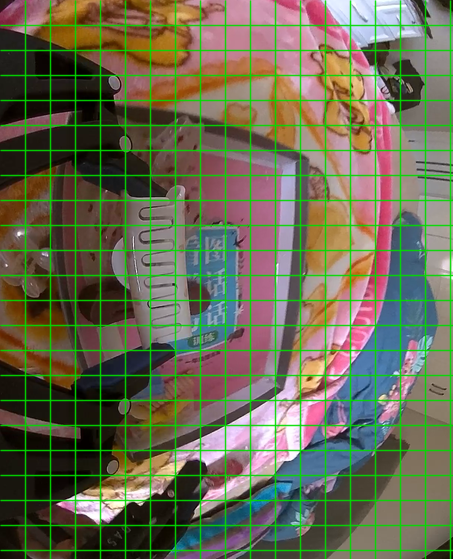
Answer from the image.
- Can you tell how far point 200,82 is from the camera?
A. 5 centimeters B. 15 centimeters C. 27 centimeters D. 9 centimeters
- B. 15 centimeters
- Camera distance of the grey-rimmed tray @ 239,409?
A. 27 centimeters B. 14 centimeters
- A. 27 centimeters
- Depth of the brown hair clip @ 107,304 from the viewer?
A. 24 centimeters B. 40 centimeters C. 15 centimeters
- C. 15 centimeters
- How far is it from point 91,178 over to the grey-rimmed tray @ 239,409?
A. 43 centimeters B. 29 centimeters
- B. 29 centimeters
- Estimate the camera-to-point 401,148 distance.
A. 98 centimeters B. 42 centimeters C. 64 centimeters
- C. 64 centimeters
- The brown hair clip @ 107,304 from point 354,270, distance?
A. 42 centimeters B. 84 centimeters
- A. 42 centimeters
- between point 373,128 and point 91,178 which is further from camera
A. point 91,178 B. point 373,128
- B. point 373,128
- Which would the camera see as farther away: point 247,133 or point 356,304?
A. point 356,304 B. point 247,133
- A. point 356,304
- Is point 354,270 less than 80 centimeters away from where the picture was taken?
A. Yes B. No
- A. Yes
